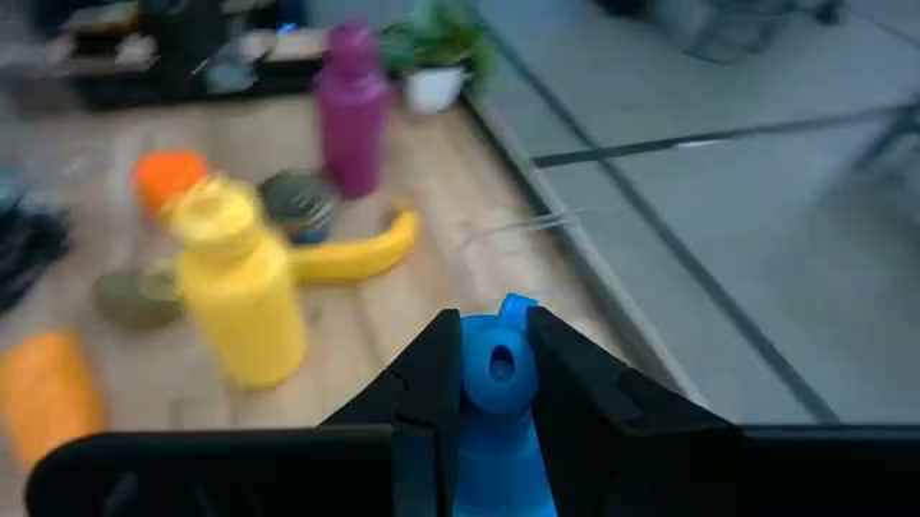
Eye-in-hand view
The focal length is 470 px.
Can the hand, opened 3.1 cm, get around the yellow bottle? -> No.
What is the Euclidean distance between the banana at (334, 263) and the yellow bottle at (235, 275)? -> 15.7 cm.
Estimate the distance between the camera and the yellow bottle. -> 29.4 cm.
